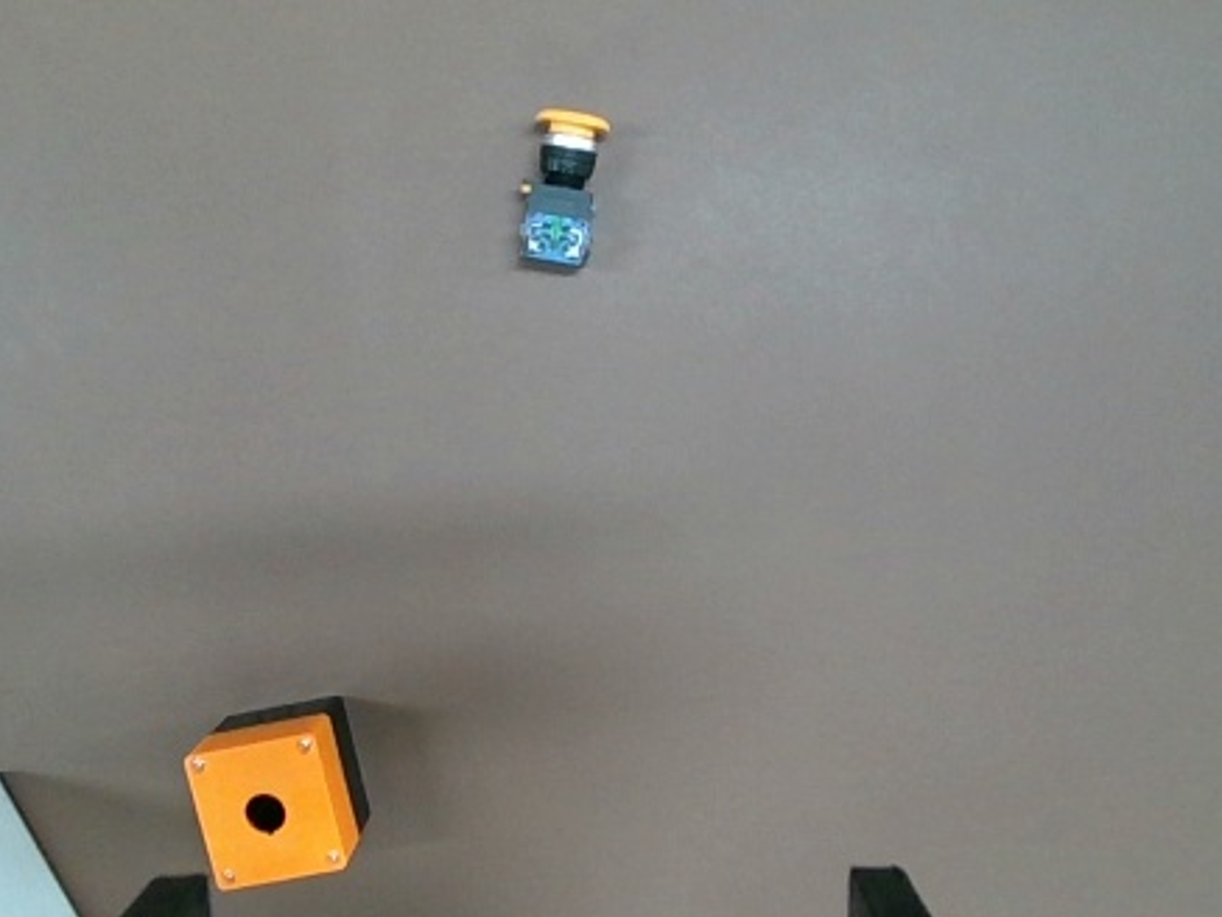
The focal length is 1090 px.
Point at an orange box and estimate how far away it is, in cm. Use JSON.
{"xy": [275, 784], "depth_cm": 57.3}
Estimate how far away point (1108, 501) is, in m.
0.609
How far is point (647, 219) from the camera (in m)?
0.587
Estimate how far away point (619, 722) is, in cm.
63.1
